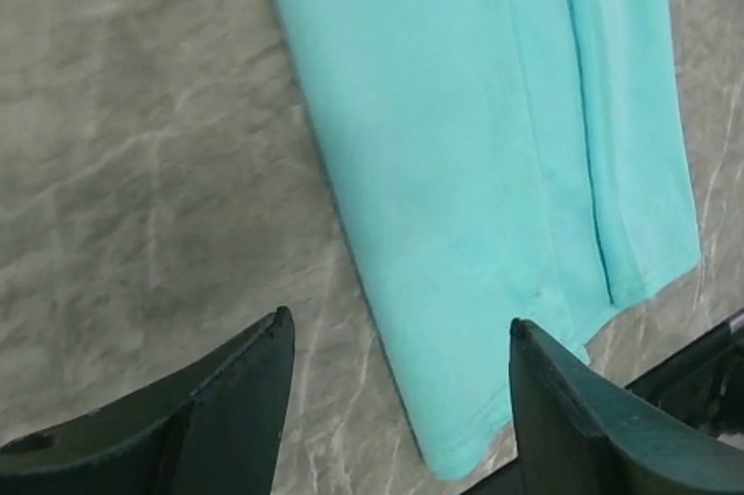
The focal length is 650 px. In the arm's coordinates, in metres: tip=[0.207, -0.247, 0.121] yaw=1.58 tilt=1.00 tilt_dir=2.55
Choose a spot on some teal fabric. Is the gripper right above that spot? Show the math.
Teal fabric: at (473, 2)
Spot straight below the gripper: (210, 275)
Offset right in the image ≈ 0.118 m
Offset up in the image ≈ 0.114 m
Image right, in the arm's axes = (cos(yaw), sin(yaw)) = (cos(1.58), sin(1.58)) = (-0.009, 1.000)
Image up, in the arm's axes = (-sin(yaw), cos(yaw)) = (-1.000, -0.009)
Move = offset right × image right + offset up × image up = 0.118 × (-0.009, 1.000) + 0.114 × (-1.000, -0.009) = (-0.115, 0.117) m
Target = tip + move = (0.207, -0.247) + (-0.115, 0.117) = (0.092, -0.130) m
Length of the move = √((-0.115)² + 0.117²) = 0.164 m
Lined up (within 0.02 m)? 0.164 ≥ 0.02, so no
